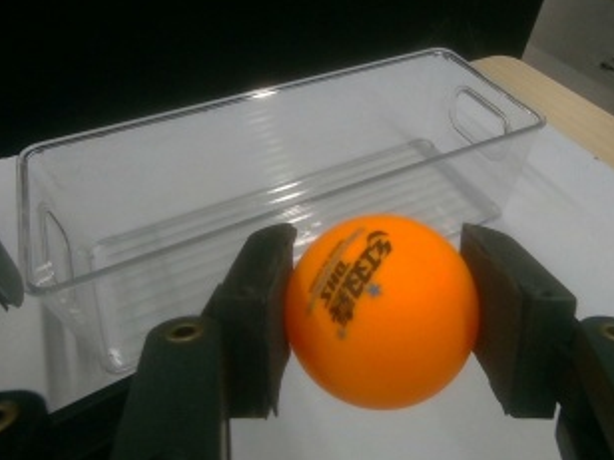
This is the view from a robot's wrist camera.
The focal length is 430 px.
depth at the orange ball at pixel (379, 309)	7.3 cm.
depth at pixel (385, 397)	7.6 cm.
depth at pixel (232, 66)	110.4 cm.
